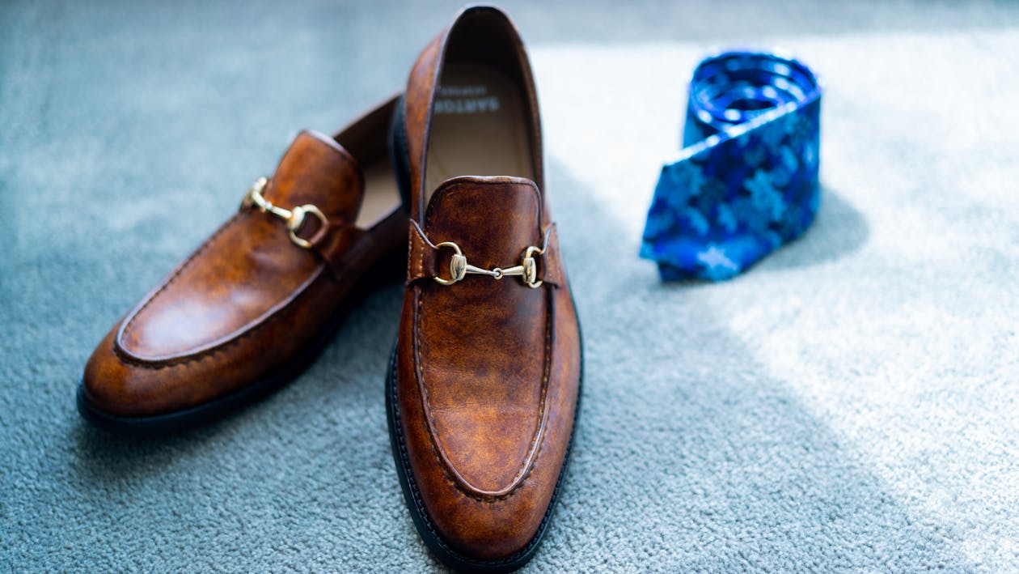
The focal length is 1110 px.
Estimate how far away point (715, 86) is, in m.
0.796
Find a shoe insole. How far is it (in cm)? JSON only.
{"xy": [477, 126], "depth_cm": 71.2}
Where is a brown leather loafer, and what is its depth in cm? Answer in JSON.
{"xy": [255, 287], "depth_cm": 64.7}
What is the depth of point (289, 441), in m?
0.630
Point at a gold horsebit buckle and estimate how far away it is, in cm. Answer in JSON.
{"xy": [493, 272], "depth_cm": 58.6}
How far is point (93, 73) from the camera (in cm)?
94.8
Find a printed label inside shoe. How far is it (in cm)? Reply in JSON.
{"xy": [466, 100], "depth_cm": 71.1}
